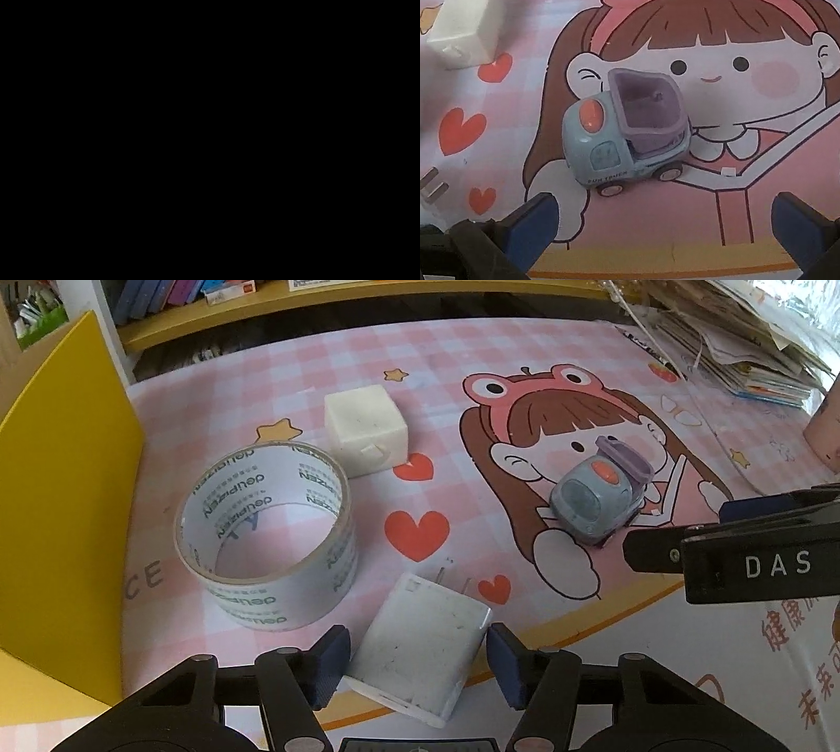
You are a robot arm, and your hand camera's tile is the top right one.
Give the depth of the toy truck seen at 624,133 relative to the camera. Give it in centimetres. 17.0 centimetres.
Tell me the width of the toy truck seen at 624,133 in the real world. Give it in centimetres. 5.6 centimetres.
